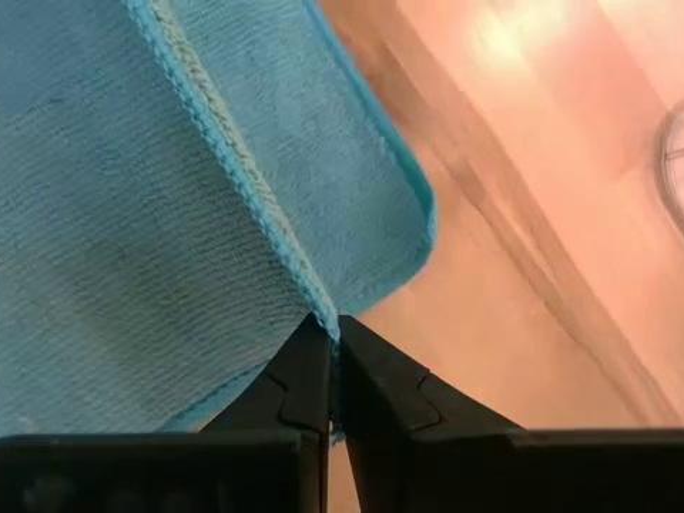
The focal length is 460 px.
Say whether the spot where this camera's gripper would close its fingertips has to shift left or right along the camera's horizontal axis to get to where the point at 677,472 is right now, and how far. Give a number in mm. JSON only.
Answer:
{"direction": "right", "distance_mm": 26}

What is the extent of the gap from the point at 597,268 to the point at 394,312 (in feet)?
0.260

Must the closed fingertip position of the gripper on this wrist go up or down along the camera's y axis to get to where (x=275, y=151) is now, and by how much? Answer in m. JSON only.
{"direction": "up", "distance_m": 0.049}

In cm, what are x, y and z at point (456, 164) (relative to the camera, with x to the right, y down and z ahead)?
(3.7, -3.0, 15.4)

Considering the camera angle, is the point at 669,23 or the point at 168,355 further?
the point at 669,23

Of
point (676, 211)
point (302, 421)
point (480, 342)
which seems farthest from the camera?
point (676, 211)

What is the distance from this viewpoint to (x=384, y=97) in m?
0.148

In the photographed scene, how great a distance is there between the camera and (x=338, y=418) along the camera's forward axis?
93mm

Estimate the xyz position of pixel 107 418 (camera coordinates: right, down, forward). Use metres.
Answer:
(-0.062, 0.043, 0.117)

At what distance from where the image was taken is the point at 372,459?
0.073m

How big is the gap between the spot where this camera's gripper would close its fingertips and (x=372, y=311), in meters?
0.032

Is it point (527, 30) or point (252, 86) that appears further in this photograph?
point (527, 30)

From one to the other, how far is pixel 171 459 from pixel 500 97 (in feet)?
0.528

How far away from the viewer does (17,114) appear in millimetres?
112

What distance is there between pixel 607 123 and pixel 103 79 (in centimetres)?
17.1

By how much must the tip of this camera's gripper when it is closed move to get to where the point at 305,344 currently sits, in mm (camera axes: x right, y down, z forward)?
(-7, -2, -23)

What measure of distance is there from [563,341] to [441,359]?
4.7 cm

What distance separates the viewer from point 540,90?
0.168 metres

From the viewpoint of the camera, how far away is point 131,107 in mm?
120

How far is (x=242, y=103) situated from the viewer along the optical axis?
133 millimetres

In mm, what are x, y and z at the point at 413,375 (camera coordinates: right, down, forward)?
(11, 19, 74)

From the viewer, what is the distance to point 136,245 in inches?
4.78

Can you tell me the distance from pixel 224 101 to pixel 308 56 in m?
0.029

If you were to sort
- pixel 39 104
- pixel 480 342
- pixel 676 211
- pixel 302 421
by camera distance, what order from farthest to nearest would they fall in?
pixel 676 211
pixel 480 342
pixel 39 104
pixel 302 421

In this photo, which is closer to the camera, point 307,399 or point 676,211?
point 307,399

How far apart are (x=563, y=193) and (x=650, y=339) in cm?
6.2

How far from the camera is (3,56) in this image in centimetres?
11.1
